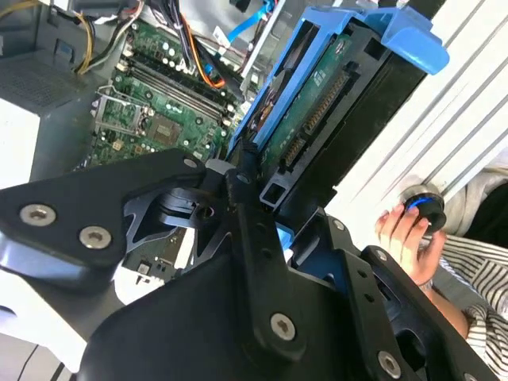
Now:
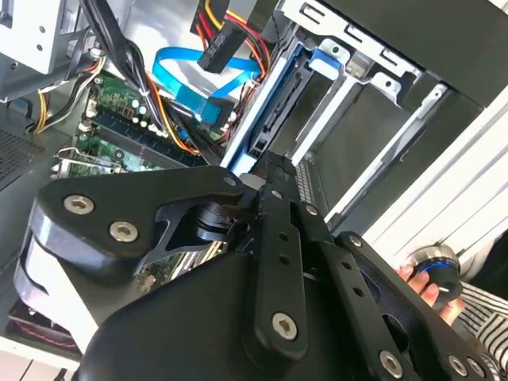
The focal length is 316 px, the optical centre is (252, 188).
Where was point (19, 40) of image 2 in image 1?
out of view
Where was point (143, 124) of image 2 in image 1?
[171, 64]
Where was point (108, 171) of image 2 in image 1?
[138, 110]
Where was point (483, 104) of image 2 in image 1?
[441, 3]
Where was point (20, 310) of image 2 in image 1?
hidden
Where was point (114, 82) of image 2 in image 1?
[148, 29]
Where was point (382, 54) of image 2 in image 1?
out of view
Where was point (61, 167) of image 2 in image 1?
[100, 103]
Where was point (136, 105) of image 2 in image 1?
[166, 47]
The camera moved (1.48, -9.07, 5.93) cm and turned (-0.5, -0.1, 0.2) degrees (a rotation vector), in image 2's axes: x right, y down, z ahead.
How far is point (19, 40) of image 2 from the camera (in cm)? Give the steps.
In image 1: out of view, so can't triangulate
Depth: about 16.8 cm
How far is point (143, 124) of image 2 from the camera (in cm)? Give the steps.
In image 1: (171, 64)
Lens distortion: small
With the camera's turn undone = (171, 64) rotated by (0.5, 0.1, -0.2) degrees = (171, 61)
Parallax in y = 61 - 124 = -63 px
Pixels from centre = 61 - 188 = -127 px
Depth = (focal length * move down - pixels from centre * move ahead) / parallax = (316 * (-9.07) - (-127) * 5.93) / (-63) = (-2866.12 - (-753.11)) / (-63) = -2113.01 / (-63) = 33.5 cm
